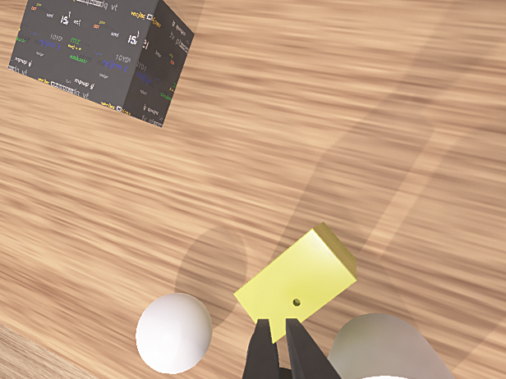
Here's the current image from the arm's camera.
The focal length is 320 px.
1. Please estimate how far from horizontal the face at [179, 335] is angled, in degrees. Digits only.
39
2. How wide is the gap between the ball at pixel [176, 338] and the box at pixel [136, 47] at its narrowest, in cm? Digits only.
14.0
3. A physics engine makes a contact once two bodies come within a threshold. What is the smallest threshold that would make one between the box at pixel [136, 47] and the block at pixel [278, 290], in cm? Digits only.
15.2
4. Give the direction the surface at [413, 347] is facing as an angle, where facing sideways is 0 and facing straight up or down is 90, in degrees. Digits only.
2
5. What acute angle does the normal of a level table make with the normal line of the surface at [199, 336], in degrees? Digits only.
68
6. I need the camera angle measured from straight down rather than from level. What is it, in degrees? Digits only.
17
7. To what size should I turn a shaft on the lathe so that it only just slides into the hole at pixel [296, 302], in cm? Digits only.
0.4
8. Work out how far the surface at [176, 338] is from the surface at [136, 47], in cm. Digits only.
20.7
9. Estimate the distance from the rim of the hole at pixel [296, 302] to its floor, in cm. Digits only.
0.6
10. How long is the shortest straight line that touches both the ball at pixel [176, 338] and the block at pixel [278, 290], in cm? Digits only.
4.9
